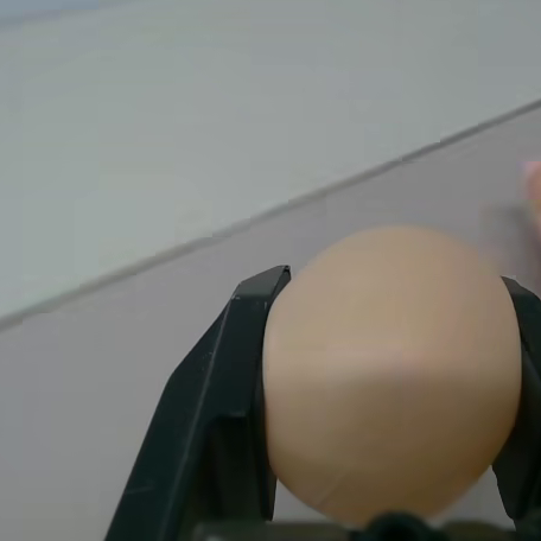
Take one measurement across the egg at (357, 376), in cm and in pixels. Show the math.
Actual span ≈ 3.6 cm
Opposite edges: (263, 376), (520, 376)
Span in the image = 520 − 263 = 257 px
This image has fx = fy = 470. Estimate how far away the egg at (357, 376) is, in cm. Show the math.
Distance from the camera = focal length × actual span ÷ span in the image = 470 × 3.6 ÷ 257 = 6.6 cm
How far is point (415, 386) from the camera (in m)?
0.06
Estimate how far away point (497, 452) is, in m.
0.07
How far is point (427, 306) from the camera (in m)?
0.07
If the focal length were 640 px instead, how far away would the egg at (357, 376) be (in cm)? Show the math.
Distance from the camera = focal length × actual span ÷ span in the image = 640 × 3.6 ÷ 257 = 9.0 cm
